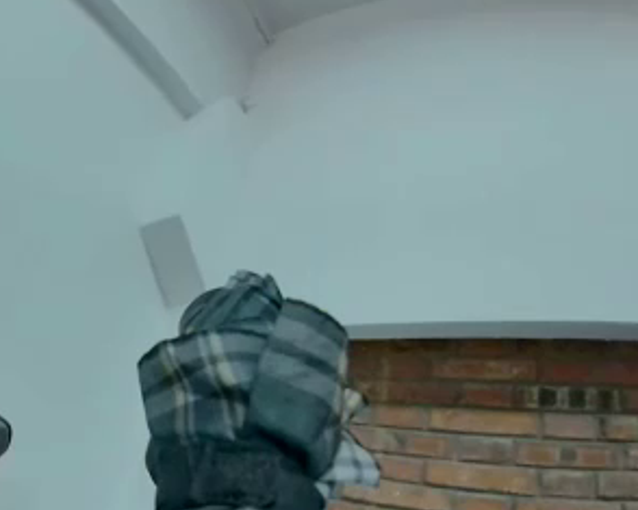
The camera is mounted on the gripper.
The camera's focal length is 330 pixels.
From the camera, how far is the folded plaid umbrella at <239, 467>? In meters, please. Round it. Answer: 0.08 meters
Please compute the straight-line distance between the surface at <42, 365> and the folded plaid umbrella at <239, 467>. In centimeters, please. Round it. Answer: 63 centimeters
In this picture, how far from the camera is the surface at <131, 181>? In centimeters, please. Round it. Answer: 80 centimeters
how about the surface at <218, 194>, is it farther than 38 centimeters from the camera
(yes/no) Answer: yes
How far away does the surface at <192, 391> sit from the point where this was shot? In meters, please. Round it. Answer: 0.09 meters
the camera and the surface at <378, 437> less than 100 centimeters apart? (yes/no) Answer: yes
